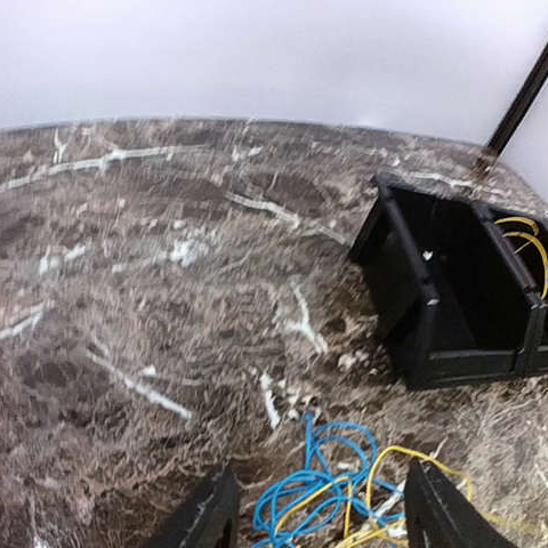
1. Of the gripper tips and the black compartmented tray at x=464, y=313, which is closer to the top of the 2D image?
the black compartmented tray at x=464, y=313
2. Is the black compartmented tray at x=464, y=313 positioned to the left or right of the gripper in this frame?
right
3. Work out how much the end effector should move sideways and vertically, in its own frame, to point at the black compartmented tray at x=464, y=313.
right by 14.3 centimetres, down by 9.4 centimetres
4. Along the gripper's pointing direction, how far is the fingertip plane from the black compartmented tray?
~25.6 centimetres
